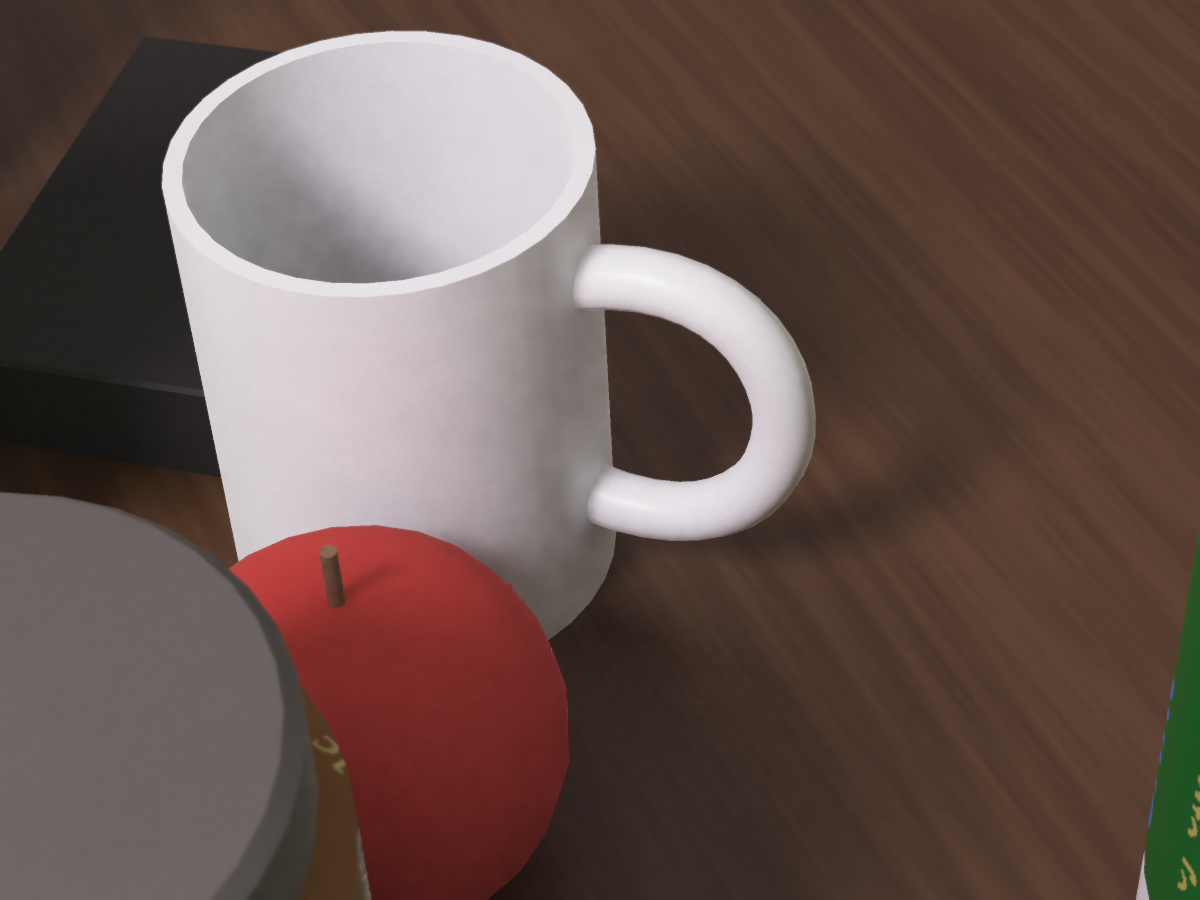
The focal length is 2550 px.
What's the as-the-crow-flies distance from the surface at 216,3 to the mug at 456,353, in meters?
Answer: ~0.222 meters
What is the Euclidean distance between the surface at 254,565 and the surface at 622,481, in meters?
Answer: The distance is about 0.074 meters.
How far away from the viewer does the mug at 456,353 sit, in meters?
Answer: 0.376 meters.
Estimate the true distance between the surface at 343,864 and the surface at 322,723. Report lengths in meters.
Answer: Somewhere around 0.020 meters.
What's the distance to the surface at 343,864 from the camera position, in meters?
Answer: 0.271 meters, roughly.
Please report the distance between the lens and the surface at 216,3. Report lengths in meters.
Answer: That's 0.570 meters.
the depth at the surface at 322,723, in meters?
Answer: The depth is 0.286 meters.
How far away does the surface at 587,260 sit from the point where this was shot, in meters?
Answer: 0.386 meters, roughly.
